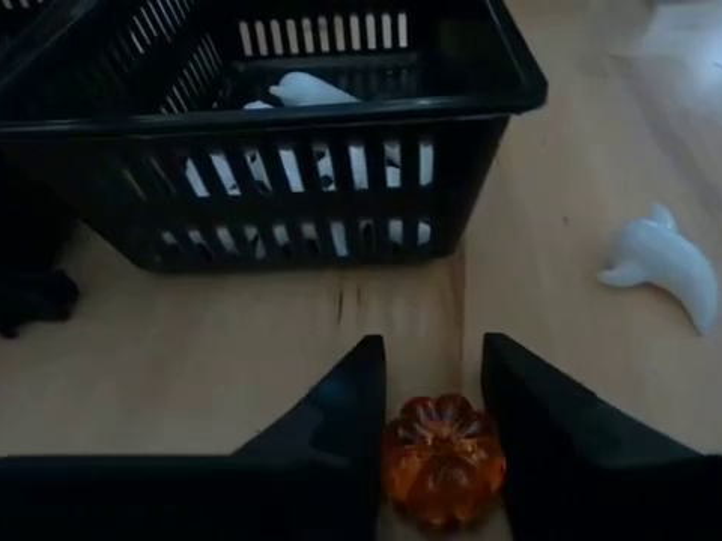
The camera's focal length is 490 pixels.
The surface at column 188, row 281 sits 12 cm from the camera.
In the real scene, the surface at column 635, row 197 and the surface at column 653, row 296 are separated by 4 cm, point to point.
The surface at column 653, row 296 is at a depth of 11 cm.
From the viewpoint of this photo, the surface at column 42, row 104 is 11 cm away.
Comparing the surface at column 3, row 386 with the surface at column 635, row 197, the object at greater depth is the surface at column 635, row 197.
The camera sees the surface at column 470, row 391 at a depth of 10 cm.
